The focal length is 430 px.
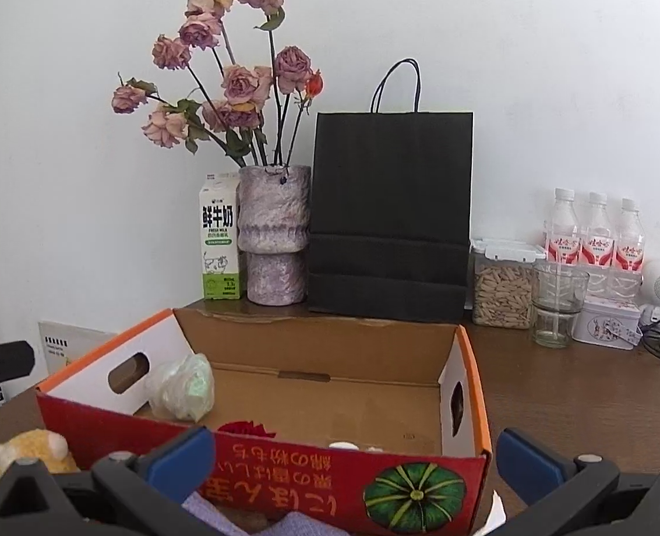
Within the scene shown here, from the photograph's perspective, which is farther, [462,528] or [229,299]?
[229,299]

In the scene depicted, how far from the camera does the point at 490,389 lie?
439 millimetres

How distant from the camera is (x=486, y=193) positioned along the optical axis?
0.712 metres

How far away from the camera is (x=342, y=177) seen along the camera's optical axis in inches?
26.87

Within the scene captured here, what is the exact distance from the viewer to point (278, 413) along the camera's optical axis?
394 millimetres

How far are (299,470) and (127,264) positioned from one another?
919 mm

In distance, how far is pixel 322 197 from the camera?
0.695 meters

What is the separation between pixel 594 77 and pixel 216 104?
0.664 m

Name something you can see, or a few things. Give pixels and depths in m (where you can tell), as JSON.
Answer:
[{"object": "plush toy", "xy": [6, 463]}, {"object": "lilac cloth", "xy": [293, 533], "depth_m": 0.221}, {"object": "red flower", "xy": [246, 429]}, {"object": "brown desk", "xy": [618, 413], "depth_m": 0.363}]

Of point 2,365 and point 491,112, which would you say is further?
point 491,112

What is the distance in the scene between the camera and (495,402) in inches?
16.07

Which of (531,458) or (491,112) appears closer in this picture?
(531,458)

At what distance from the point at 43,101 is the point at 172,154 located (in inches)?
23.02

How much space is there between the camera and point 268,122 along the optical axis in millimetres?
720

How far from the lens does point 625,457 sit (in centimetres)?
28.9

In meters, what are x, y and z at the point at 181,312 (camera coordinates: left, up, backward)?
(0.175, -0.049, -0.489)

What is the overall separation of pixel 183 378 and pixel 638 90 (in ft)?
2.710

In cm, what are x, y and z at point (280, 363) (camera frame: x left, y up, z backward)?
(5.6, -10.6, -47.5)
